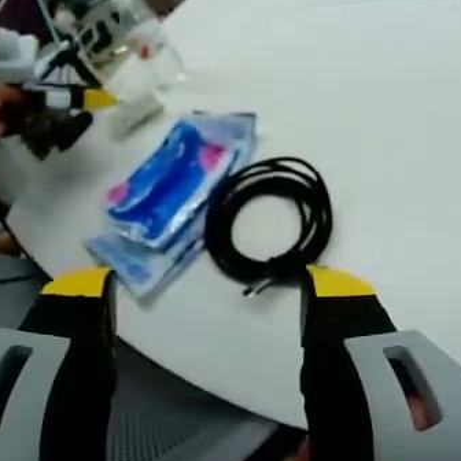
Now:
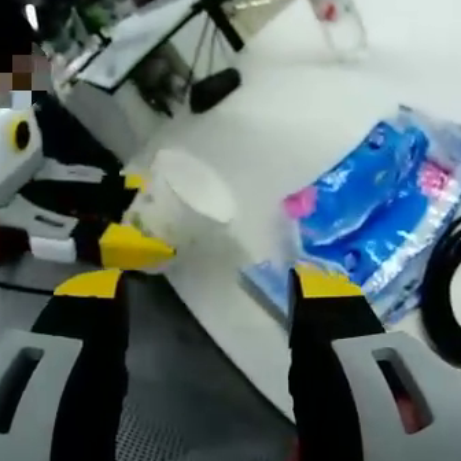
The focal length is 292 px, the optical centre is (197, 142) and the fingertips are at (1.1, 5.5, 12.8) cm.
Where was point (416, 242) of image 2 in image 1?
[197, 199]
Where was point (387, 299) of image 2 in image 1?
[178, 245]
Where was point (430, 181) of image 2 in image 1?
[209, 158]
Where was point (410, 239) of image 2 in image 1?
[193, 198]
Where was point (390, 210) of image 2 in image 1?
[179, 183]
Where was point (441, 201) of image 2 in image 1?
[216, 169]
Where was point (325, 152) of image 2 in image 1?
[144, 157]
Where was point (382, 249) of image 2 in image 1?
[172, 209]
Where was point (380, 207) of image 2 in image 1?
[169, 182]
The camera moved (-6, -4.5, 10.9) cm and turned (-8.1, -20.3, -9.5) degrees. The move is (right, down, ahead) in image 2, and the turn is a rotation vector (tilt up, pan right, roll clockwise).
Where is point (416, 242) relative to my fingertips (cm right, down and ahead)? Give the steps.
In image 1: (197, 199)
Lens distortion: too large to triangulate
Estimated depth ≈ 14.6 cm
Right of the camera ≈ 14.7 cm
Down from the camera ≈ 6.7 cm
Offset = (right, down, depth) − fingertips = (14.7, 6.7, 14.6) − (1.1, 5.5, 12.8) = (13.6, 1.2, 1.8) cm
Would the fingertips close on that exact spot? no
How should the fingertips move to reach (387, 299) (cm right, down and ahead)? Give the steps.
In image 1: (178, 245)
Lens distortion: too large to triangulate
Estimated depth ≈ 13.8 cm
Right of the camera ≈ 12.3 cm
Down from the camera ≈ 10.2 cm
Offset = (right, down, depth) − fingertips = (12.3, 10.2, 13.8) − (1.1, 5.5, 12.8) = (11.2, 4.7, 1.0) cm
Would the fingertips close on that exact spot? no
